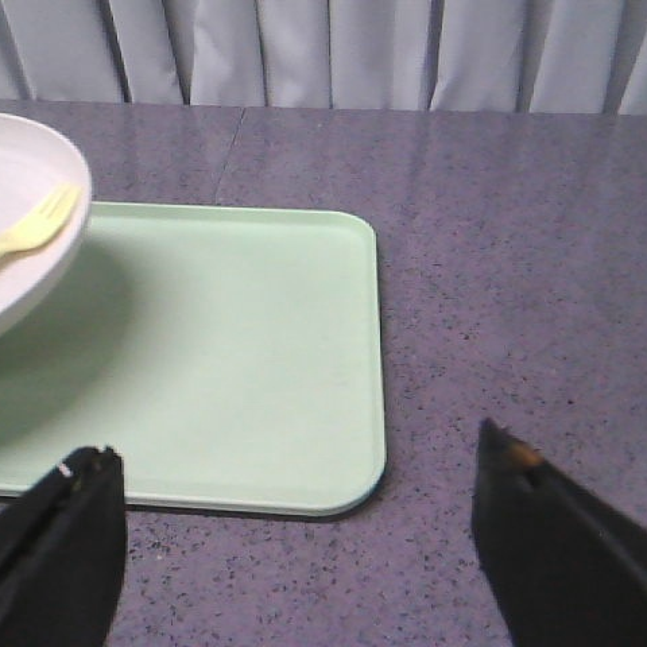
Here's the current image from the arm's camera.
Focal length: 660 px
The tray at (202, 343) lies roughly 29.0 cm from the fingertips.
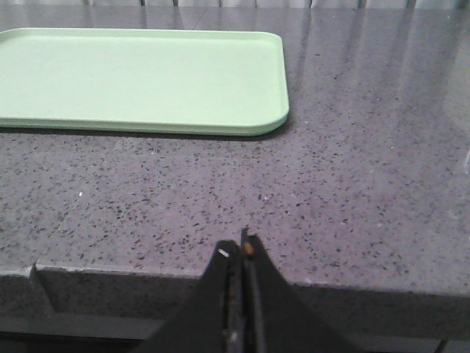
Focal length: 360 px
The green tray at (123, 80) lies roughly 30.4 cm from the fingertips.
